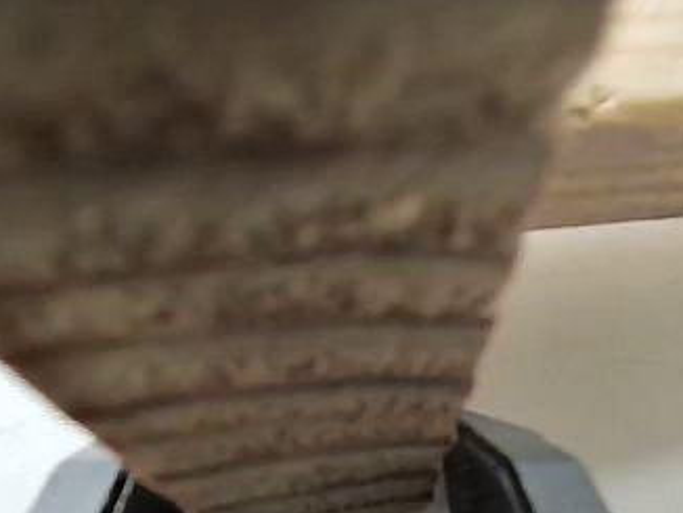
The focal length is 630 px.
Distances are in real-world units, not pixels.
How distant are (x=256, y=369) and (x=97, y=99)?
0.083 ft

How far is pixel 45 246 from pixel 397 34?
0.99 inches

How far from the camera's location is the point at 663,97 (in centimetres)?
9.1

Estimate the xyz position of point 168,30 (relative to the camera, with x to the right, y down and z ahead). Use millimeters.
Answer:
(-9, -11, 36)

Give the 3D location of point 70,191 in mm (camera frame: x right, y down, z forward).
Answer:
(-16, -4, 40)

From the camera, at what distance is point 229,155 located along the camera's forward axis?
42 mm

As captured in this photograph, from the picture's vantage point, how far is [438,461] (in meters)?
0.079

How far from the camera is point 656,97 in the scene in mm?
91

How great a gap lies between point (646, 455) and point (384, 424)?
0.058 meters

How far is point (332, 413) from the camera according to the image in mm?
61

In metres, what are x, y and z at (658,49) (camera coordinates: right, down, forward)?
(0.045, -0.028, 0.097)

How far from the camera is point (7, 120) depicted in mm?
37

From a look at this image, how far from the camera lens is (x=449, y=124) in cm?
4.3

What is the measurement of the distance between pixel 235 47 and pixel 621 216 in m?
0.085

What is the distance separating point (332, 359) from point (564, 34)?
30mm

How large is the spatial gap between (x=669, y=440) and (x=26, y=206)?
101 millimetres

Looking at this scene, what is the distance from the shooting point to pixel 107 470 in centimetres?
6.8

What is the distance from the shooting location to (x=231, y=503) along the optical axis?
0.230ft
